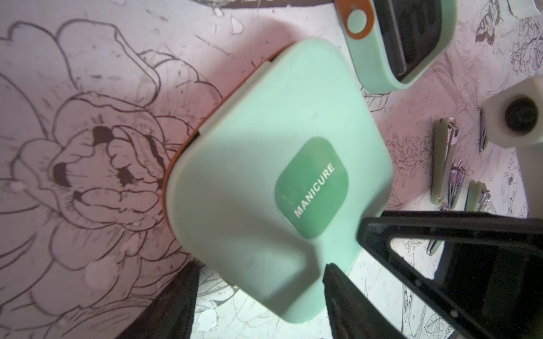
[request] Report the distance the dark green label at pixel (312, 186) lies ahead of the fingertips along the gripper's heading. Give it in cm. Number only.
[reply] 1.0
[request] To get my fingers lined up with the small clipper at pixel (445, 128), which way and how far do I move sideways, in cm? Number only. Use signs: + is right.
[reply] +17.4
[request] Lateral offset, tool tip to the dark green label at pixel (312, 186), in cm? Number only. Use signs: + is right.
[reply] +2.2
